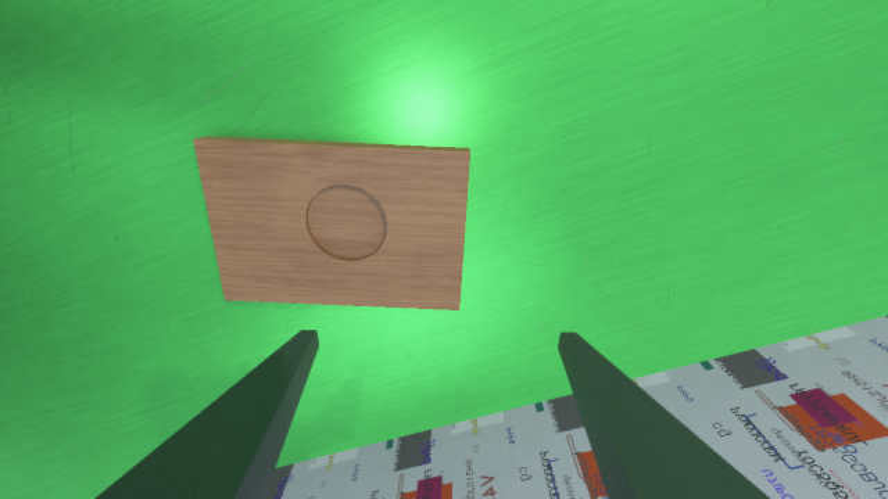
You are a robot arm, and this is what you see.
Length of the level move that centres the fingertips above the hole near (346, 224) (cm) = 5.8
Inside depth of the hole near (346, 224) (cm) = 0.4
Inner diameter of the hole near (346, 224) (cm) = 4.8
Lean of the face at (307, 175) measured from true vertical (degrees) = 90
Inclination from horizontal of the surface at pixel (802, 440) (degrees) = 90
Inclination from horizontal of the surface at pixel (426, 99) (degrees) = 0
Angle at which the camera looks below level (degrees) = 67
